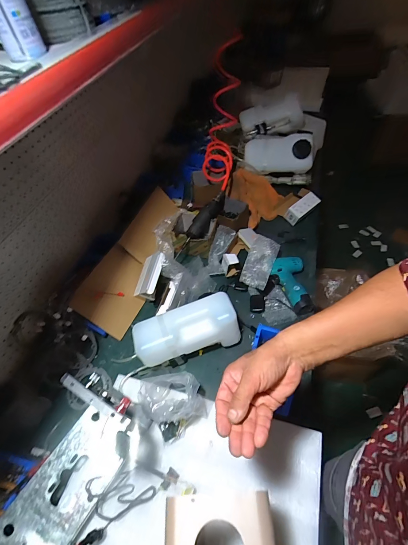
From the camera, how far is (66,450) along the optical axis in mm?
600

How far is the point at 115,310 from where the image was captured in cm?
83.9

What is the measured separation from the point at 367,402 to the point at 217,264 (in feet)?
3.374

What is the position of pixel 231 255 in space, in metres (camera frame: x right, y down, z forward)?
(0.084, -0.051, 0.890)

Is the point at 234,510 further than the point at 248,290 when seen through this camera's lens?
No

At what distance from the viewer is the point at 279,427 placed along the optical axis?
64.5 cm

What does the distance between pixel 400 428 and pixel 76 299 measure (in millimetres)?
739

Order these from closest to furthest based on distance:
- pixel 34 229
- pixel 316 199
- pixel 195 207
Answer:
1. pixel 34 229
2. pixel 316 199
3. pixel 195 207

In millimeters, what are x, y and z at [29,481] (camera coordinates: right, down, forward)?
(-346, 414, 571)

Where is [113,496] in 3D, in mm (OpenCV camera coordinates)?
(-180, 447, 575)

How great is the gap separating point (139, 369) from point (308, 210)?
0.800 meters

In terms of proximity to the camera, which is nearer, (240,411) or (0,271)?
(240,411)

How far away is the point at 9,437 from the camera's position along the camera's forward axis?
2.210ft

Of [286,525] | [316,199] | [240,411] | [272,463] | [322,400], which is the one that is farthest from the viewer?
[322,400]

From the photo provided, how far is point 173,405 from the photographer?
0.605 meters

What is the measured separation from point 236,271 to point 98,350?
0.472 metres

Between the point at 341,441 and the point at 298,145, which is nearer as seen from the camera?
the point at 298,145

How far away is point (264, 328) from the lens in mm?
735

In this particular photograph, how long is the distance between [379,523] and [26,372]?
29.98 inches

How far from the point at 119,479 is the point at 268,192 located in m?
1.032

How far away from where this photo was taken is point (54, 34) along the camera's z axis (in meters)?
0.440

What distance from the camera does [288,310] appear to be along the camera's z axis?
2.790 feet

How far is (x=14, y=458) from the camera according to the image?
0.602 m
